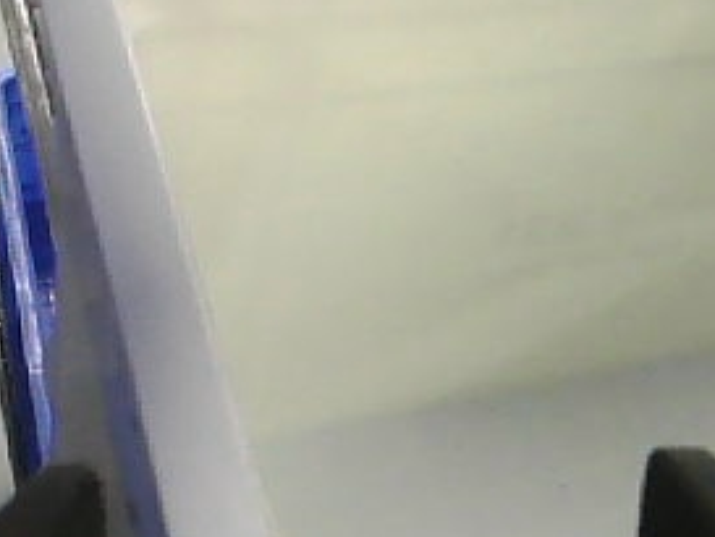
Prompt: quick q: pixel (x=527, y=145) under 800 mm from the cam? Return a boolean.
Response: True

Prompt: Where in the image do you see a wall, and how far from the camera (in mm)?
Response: (x=184, y=517), 177 mm

